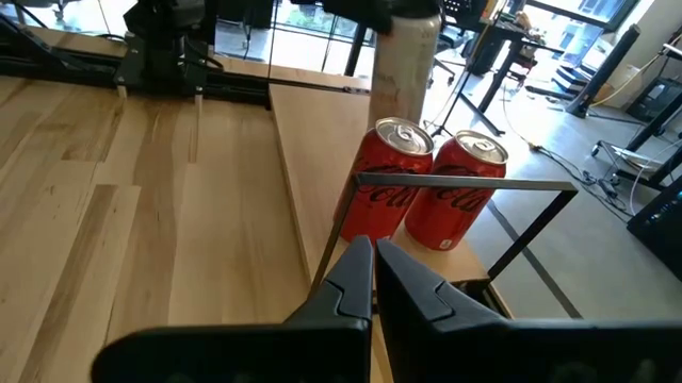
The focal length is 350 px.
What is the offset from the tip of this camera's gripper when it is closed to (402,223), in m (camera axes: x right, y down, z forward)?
(0.052, 0.017, 0.282)

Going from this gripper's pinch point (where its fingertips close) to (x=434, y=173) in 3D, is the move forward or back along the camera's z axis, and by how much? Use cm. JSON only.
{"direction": "forward", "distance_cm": 22.5}

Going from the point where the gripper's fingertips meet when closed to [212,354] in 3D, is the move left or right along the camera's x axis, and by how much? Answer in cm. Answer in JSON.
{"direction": "left", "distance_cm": 2.4}

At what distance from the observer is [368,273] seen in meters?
0.077

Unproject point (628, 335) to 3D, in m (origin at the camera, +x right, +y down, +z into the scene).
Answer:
(0.029, 0.015, 0.035)

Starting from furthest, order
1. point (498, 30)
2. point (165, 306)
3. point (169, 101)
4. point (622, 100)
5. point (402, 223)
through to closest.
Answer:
point (622, 100)
point (498, 30)
point (169, 101)
point (402, 223)
point (165, 306)

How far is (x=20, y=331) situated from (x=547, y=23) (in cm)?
489.6

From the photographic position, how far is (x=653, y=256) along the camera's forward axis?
2.192 metres

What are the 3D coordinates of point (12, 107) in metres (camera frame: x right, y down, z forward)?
(-0.424, -0.107, 0.435)

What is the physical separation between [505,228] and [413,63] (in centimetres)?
195.3

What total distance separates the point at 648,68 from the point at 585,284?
397.4cm

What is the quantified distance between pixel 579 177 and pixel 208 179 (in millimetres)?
3148

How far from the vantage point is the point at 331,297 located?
0.066 m

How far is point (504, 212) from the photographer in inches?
84.16

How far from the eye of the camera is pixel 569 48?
4356mm

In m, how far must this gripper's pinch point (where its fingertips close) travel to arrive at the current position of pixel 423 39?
0.237

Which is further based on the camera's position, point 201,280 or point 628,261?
point 628,261

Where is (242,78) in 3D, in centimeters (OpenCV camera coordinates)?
(-18.8, -20.6, 62.0)

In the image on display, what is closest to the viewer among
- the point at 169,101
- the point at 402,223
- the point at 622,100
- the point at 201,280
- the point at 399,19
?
the point at 399,19

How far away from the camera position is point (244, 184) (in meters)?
0.445

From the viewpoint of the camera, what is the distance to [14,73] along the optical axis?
48.0 centimetres

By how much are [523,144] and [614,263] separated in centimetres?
128.6

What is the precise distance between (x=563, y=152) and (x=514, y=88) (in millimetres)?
1217

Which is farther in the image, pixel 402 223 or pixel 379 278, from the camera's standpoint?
pixel 402 223

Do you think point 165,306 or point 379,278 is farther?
point 165,306

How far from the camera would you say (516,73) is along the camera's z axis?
149.19 inches

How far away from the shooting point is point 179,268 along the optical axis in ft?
1.089
